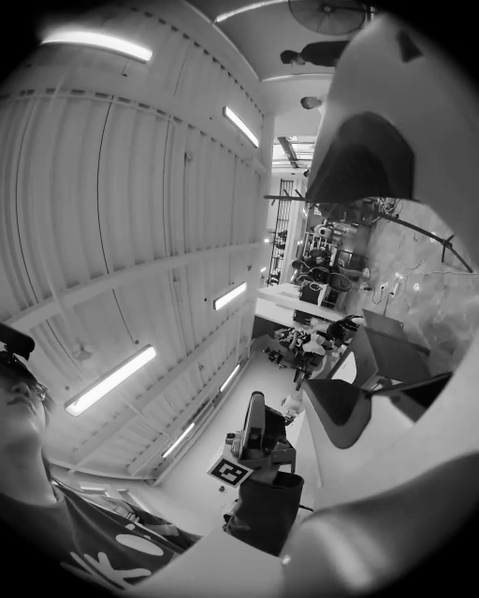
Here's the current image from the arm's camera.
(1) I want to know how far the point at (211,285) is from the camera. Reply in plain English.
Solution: Approximately 2.73 m.
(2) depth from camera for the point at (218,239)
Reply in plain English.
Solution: It's roughly 2.48 m from the lens.
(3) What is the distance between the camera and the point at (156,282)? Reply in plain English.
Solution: Close to 1.66 m.
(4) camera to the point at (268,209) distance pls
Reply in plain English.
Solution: About 3.41 m.
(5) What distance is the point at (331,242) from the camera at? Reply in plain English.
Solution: Estimated at 4.14 m.
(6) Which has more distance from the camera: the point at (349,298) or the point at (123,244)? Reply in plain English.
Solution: The point at (349,298) is more distant.
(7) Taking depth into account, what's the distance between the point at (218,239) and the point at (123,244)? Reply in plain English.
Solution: Just about 1.64 m.
